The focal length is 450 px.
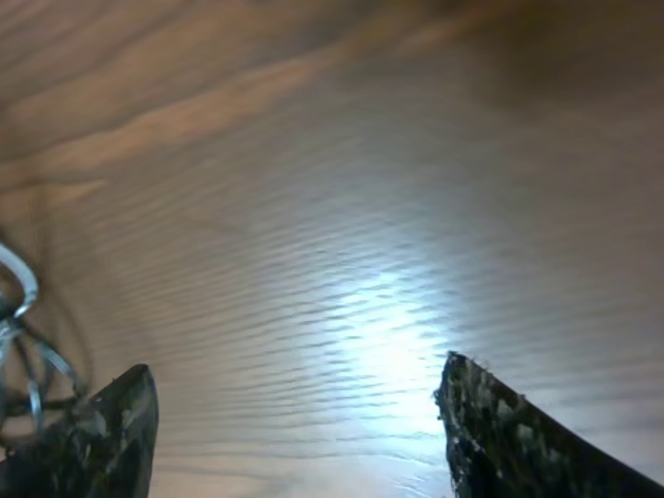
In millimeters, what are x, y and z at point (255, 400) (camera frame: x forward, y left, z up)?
(229, 40, -78)

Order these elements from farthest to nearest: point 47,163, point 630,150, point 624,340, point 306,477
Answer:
point 306,477 → point 47,163 → point 624,340 → point 630,150

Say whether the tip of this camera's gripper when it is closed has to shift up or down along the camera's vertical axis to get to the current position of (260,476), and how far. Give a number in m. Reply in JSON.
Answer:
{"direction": "down", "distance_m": 0.092}

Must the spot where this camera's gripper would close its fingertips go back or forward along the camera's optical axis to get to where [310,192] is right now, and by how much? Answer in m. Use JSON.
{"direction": "forward", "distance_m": 0.089}

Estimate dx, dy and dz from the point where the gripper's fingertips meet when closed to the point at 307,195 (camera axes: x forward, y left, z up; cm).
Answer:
(9.0, 0.1, 5.6)

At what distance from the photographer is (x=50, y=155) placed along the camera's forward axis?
20.6 centimetres

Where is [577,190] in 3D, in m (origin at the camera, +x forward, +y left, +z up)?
(0.162, -0.084, 0.020)

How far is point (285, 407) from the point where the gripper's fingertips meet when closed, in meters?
0.139

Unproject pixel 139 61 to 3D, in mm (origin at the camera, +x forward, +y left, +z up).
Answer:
(180, 81, 79)

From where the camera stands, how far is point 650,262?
0.542ft

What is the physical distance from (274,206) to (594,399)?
14.9 cm

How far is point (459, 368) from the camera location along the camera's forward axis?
0.316 ft

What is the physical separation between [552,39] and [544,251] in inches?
2.82

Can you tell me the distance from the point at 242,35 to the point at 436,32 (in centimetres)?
7.1

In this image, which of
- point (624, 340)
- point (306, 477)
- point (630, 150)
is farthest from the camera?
point (306, 477)

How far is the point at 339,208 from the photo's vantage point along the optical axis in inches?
7.21

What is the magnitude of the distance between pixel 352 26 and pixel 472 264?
99mm

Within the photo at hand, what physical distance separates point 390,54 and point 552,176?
7.0cm

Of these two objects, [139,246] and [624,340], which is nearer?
[624,340]

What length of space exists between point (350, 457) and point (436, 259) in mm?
114

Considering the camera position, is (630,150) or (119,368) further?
(119,368)

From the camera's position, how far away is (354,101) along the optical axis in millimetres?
168

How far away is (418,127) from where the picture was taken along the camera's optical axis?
0.166 metres

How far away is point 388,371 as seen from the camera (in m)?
0.205

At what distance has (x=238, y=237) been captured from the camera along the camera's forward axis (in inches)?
7.80

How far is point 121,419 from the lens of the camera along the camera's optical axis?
2.92 inches

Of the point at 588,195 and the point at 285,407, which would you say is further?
the point at 285,407
